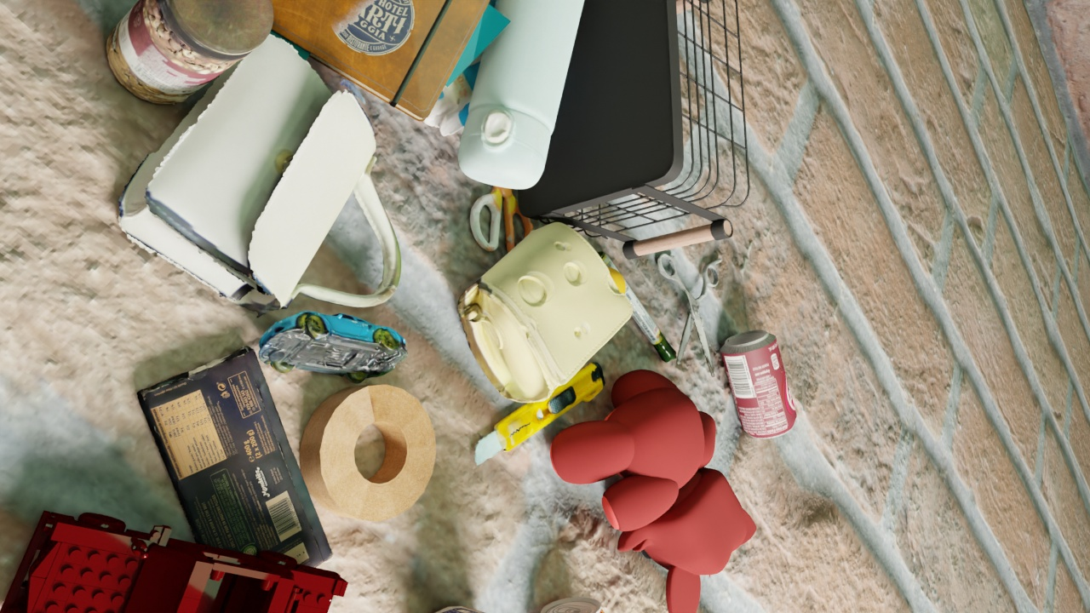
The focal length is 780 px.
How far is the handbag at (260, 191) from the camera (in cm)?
50.9
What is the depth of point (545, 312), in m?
0.60
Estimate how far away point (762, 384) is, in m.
0.86
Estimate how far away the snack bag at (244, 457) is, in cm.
48.8
